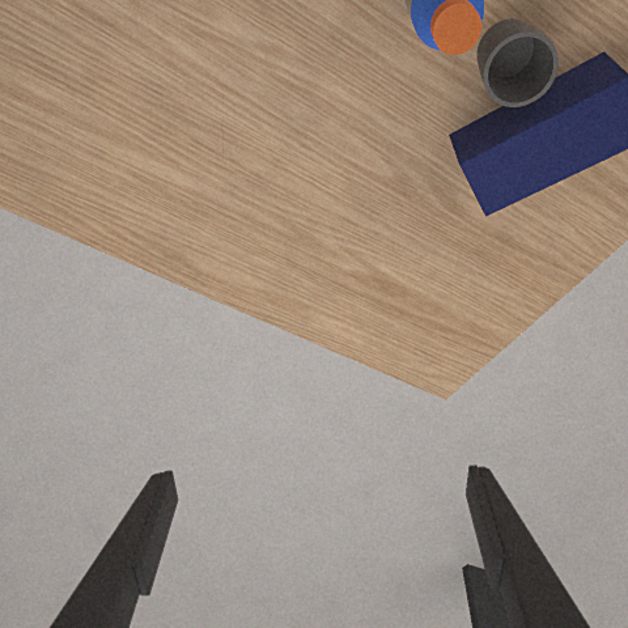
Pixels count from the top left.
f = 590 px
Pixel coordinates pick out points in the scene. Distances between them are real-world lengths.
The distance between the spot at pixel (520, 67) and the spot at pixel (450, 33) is 6.2 inches.
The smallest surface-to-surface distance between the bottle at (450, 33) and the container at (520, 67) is 1.3 inches.
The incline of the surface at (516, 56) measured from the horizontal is 0°.
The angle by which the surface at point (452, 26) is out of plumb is 90°.
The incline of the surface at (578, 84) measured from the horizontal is 90°.
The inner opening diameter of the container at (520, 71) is 2.0 inches.
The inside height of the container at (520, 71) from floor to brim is 1.8 inches.
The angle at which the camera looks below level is 48°.
